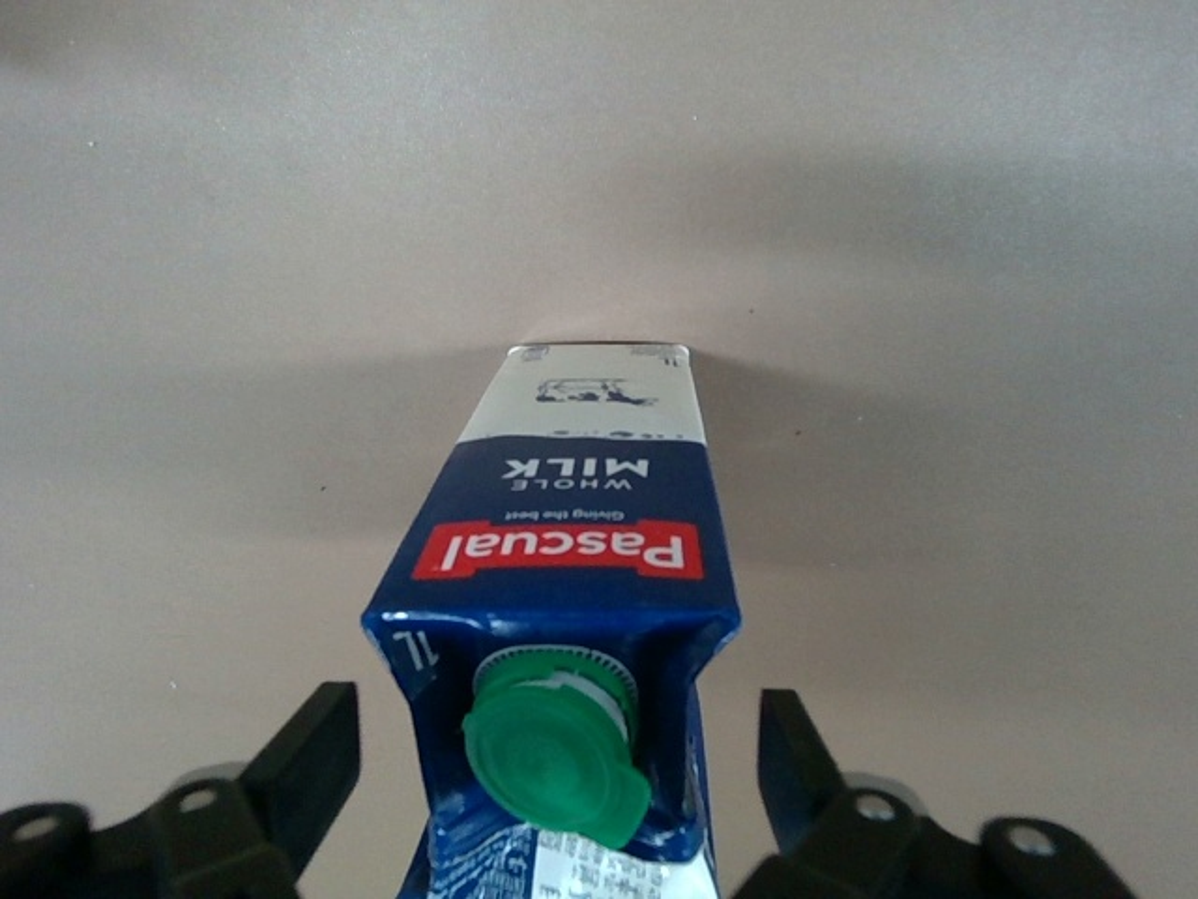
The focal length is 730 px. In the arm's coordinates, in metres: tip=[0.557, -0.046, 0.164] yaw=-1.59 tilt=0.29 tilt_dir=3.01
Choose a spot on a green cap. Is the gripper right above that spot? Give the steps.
Green cap: at (556, 751)
Going straight down, the gripper lands at: (559, 732)
Gap right in the picture ≈ 0.003 m
Gap up in the picture ≈ 0.027 m, ignoring height (the point only appears below the landing spot because of the viewpoint)
Picture right, in the arm's axes = (cos(yaw), sin(yaw)) = (cos(-1.59), sin(-1.59)) = (-0.019, -1.000)
Picture up, in the arm's axes = (-sin(yaw), cos(yaw)) = (1.000, -0.019)
Move = gap right * picture right + gap up * picture up = 0.003 * (-0.019, -1.000) + 0.027 * (1.000, -0.019) = (0.027, -0.004) m
New position = tip + move = (0.557, -0.046) + (0.027, -0.004) = (0.584, -0.050) m
Length of the move = sqrt(0.027^2 + (-0.004)^2) = 0.027 m
Lined up (within 0.02 m)? 0.027 >= 0.02, so no
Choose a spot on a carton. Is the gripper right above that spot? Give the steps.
Carton: at (560, 542)
Going straight down, the gripper lands at: (559, 732)
Gap right in the picture ≈ 0.002 m
Gap up in the picture ≈ 0.048 m
Picture right, in the arm's axes = (cos(yaw), sin(yaw)) = (cos(-1.59), sin(-1.59)) = (-0.019, -1.000)
Picture up, in the arm's axes = (-sin(yaw), cos(yaw)) = (1.000, -0.019)
Move = gap right * picture right + gap up * picture up = 0.002 * (-0.019, -1.000) + 0.048 * (1.000, -0.019) = (0.048, -0.003) m
New position = tip + move = (0.557, -0.046) + (0.048, -0.003) = (0.605, -0.049) m
Length of the move = sqrt(0.048^2 + (-0.003)^2) = 0.048 m
Lined up (within 0.02 m)? 0.048 >= 0.02, so no
